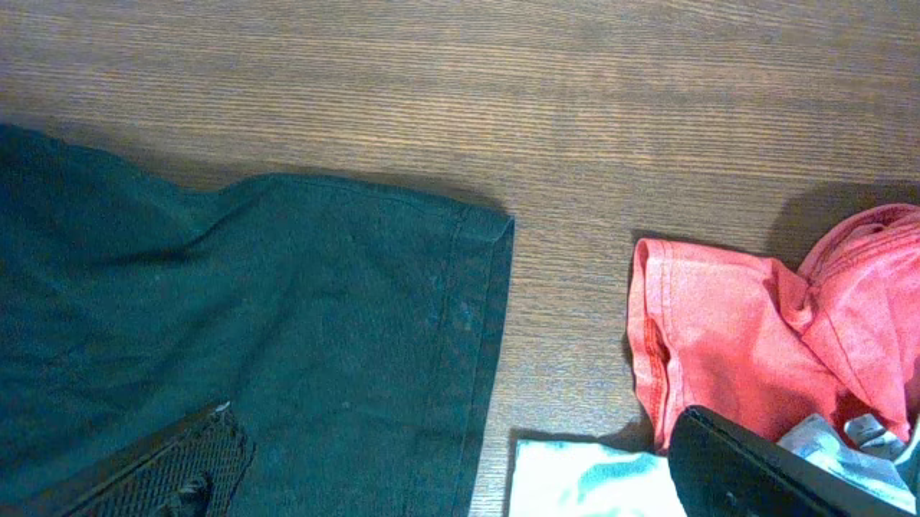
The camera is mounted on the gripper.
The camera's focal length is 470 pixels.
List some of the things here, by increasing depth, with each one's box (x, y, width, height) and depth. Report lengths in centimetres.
1. light blue cloth: [509, 439, 177, 78]; 24.7 cm
2. dark green cloth: [0, 126, 513, 390]; 24.9 cm
3. red cloth: [628, 204, 292, 247]; 25.8 cm

